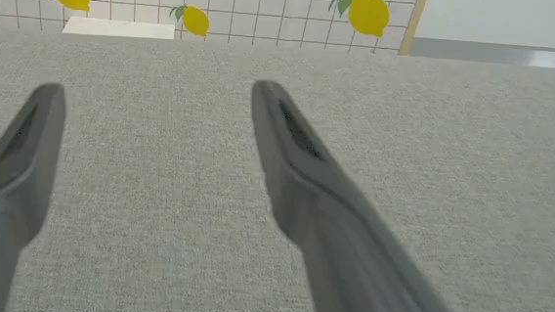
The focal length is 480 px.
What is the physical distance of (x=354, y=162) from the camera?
33.8 centimetres

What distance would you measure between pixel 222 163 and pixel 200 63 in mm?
137

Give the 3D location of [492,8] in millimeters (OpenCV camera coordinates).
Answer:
(488, -346, 1227)

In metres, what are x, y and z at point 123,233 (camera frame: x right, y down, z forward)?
(-0.081, 0.042, 0.255)

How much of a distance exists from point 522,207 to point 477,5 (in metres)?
1.007

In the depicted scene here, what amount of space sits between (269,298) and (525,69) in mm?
386

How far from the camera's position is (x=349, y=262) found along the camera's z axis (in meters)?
0.095

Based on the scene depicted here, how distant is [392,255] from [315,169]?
24 millimetres

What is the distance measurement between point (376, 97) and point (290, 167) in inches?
12.49

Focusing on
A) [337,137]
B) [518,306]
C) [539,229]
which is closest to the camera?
[518,306]

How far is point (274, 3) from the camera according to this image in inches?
37.03

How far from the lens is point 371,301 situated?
0.089 metres

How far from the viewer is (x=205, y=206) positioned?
28.2 centimetres

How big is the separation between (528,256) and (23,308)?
0.849 feet

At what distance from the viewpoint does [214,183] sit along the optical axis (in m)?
0.299

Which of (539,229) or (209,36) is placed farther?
(209,36)

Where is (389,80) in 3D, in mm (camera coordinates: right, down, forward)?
(92, -66, 443)

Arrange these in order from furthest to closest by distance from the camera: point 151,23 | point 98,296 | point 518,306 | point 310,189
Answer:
point 151,23 > point 518,306 > point 98,296 > point 310,189

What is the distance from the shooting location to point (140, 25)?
3.001 feet

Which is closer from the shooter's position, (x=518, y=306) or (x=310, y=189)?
(x=310, y=189)

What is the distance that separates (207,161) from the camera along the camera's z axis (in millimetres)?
312

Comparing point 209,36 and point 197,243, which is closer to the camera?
point 197,243

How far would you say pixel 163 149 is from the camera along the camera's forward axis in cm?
31.2
